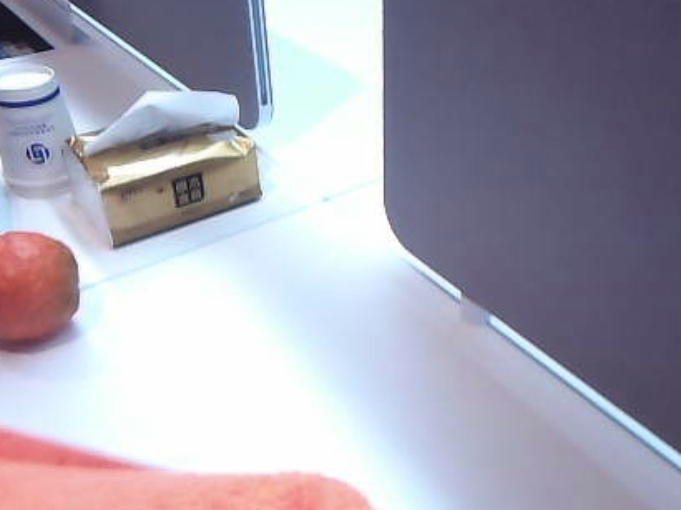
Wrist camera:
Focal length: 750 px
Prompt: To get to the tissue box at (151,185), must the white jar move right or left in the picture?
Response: right

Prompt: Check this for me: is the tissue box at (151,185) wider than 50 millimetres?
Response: yes

